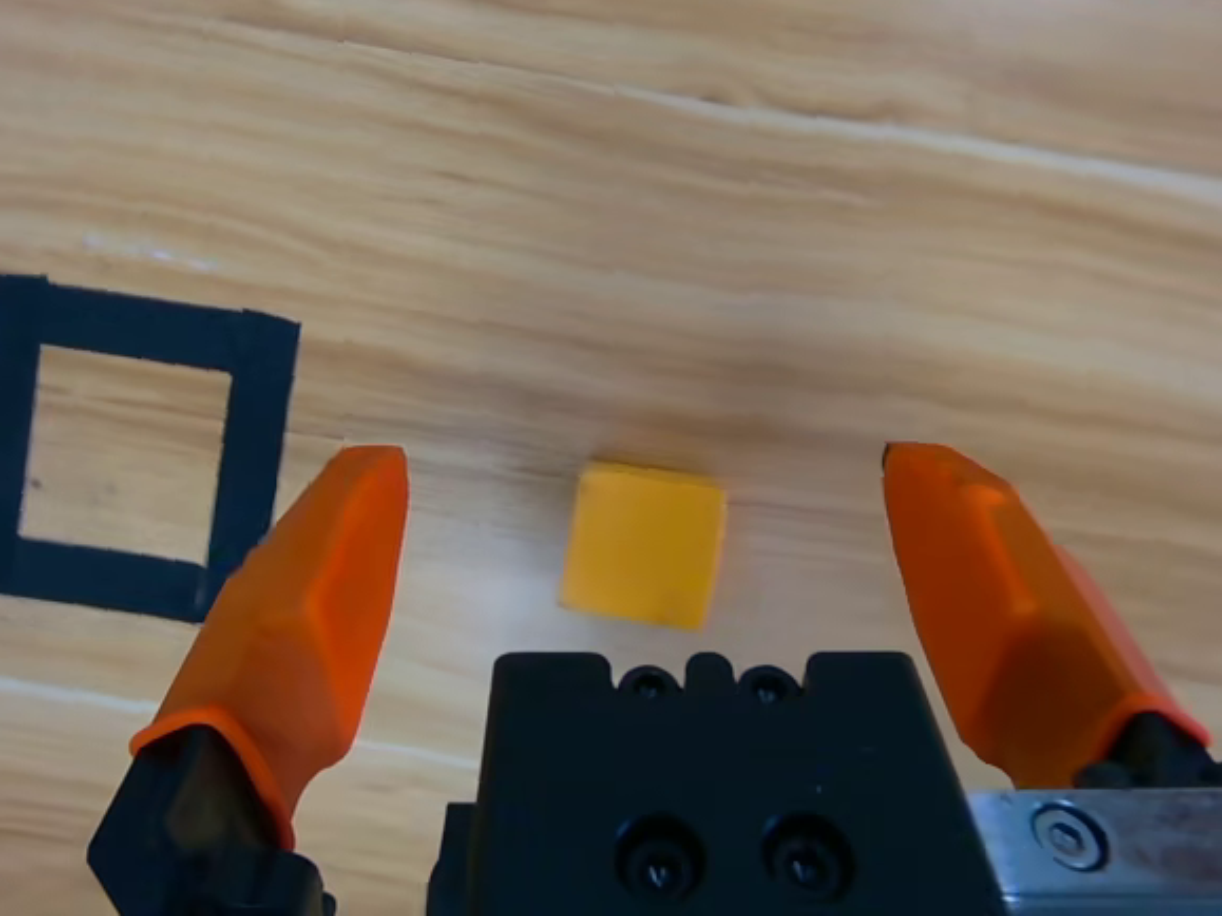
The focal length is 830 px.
Which one, the black tape rectangle or the yellow cube at pixel (x=648, y=543), is not the leftmost of the two?
the yellow cube

If both sat the same distance from one lamp, which of the yellow cube at pixel (x=648, y=543) or the black tape rectangle would cast the smaller shadow?
the yellow cube

Which object has less sideways clearance from the picture's left border, the black tape rectangle or the yellow cube at pixel (x=648, y=543)?
the black tape rectangle

Which would be less likely to stick out past the edges of a small coaster if placed on it, the yellow cube at pixel (x=648, y=543) or the black tape rectangle?
the yellow cube

